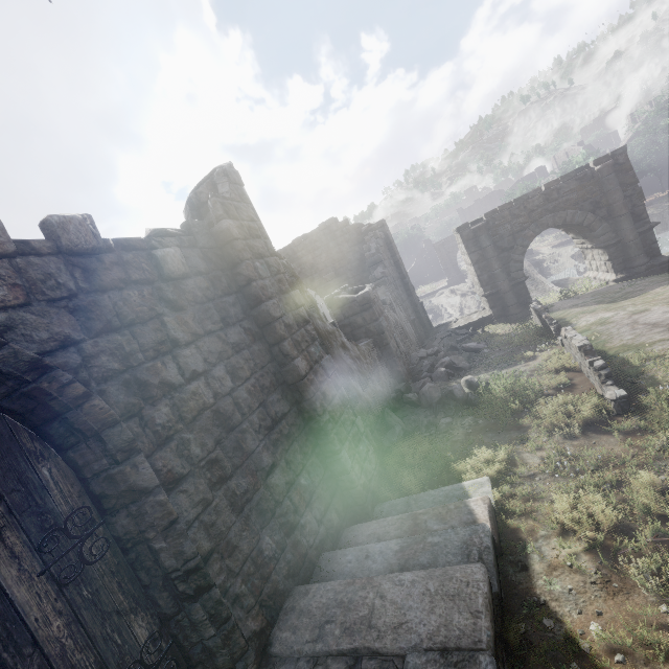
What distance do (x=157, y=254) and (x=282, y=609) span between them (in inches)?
178

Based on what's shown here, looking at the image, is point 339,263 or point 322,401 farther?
point 339,263

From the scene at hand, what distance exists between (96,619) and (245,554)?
1.43m

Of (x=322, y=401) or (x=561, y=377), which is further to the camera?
(x=561, y=377)

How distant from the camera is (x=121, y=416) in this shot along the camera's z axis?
3.16 m

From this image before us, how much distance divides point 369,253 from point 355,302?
24.2 feet

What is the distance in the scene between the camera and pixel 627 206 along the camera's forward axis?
49.8 feet

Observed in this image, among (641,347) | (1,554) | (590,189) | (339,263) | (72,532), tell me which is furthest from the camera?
(339,263)

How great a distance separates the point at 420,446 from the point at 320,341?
3.26 meters

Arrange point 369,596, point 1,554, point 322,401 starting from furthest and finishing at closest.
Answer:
point 322,401 → point 369,596 → point 1,554

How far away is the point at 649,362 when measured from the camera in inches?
255

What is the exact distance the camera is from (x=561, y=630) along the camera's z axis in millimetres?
3238

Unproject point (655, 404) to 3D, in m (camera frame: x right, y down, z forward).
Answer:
(5.14, 1.11, 5.34)

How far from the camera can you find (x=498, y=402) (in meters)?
7.93

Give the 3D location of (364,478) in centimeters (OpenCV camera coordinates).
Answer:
(55, 264, 614)

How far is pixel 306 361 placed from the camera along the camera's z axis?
5926 millimetres

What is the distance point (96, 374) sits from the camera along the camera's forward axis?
3.09 m

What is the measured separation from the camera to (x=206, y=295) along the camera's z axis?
4.77 meters

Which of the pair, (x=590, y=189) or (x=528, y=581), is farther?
(x=590, y=189)

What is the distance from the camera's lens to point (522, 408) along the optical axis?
718cm

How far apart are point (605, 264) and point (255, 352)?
18793mm

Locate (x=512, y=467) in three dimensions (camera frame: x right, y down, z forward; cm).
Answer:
(294, 220, 552)

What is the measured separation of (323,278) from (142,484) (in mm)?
18885
